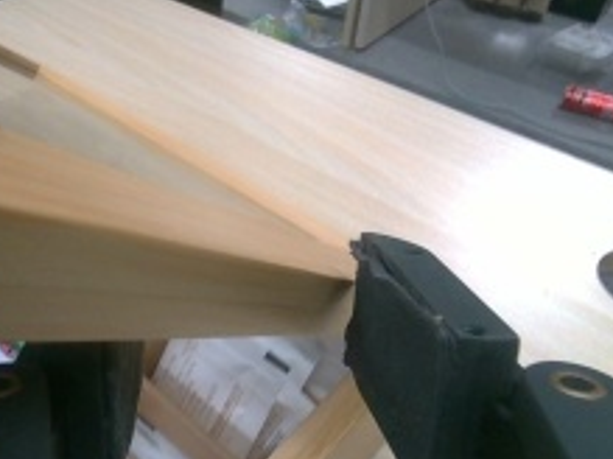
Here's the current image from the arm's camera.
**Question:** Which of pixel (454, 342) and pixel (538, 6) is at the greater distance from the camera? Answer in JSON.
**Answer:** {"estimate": "pixel (538, 6)"}

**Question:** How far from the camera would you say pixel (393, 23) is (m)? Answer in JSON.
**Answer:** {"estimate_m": 1.890}

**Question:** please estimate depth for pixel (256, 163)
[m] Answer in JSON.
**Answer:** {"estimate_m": 0.386}

